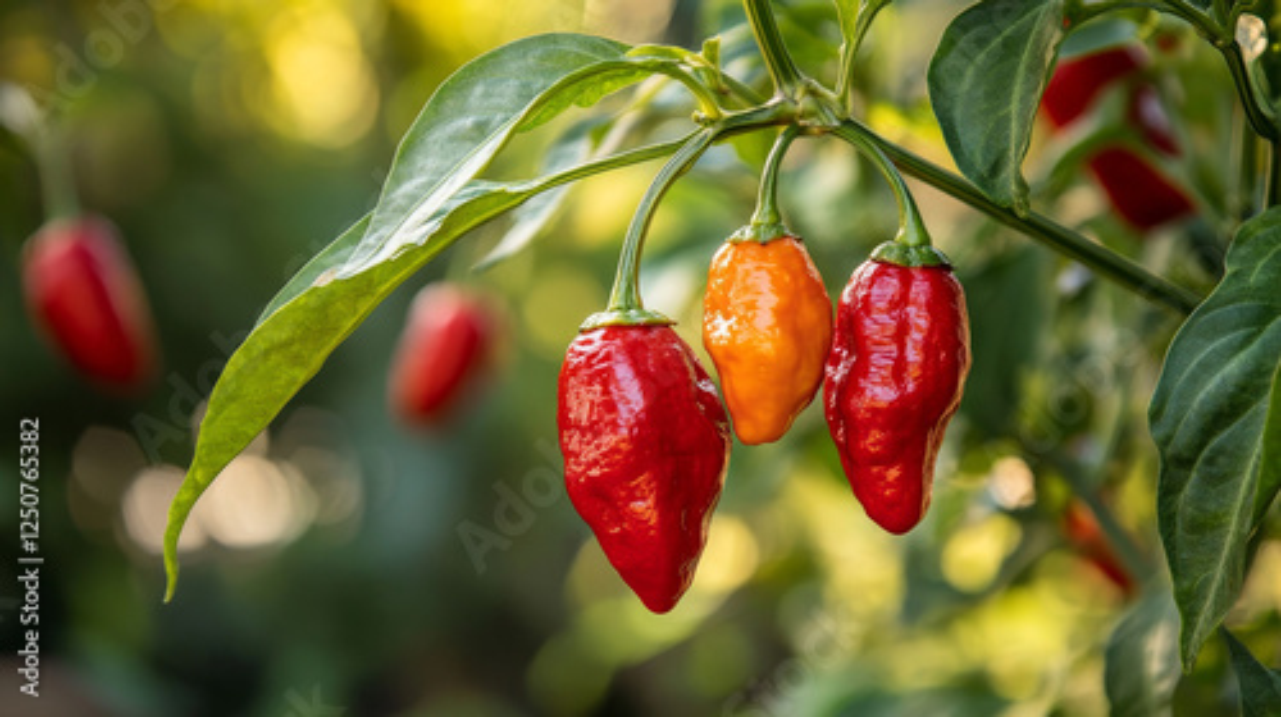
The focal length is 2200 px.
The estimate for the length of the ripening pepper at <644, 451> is 4.8 centimeters.
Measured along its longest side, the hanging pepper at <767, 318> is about 5.1 centimeters.
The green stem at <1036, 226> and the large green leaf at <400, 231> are 11.1 centimeters apart.
